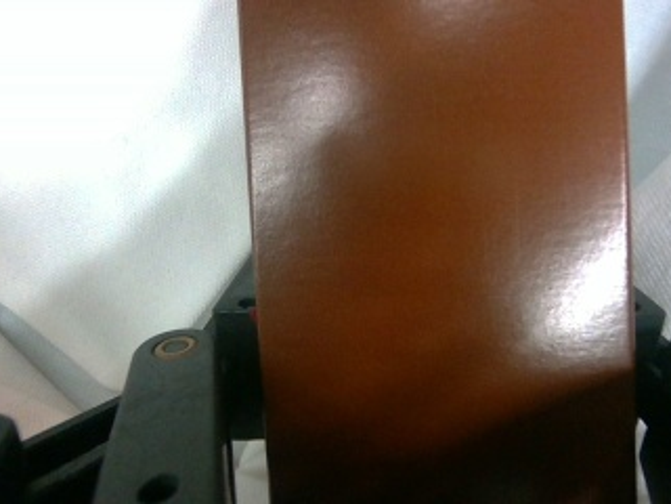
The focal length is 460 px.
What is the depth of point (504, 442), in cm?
6.9
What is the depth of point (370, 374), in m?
0.07
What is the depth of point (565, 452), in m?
0.07
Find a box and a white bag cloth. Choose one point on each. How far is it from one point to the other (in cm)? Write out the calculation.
Box: pixel (435, 232), depth: about 6.9 cm
White bag cloth: pixel (89, 158), depth: about 12.8 cm
Difference in the image plane: about 9.3 cm
Depth difference = 12.8 - 6.9 = 5.9 cm
Total distance = sqrt(difference in the image plane^2 + depth difference^2) = sqrt(9.3^2 + 5.9^2) = 11.0 cm
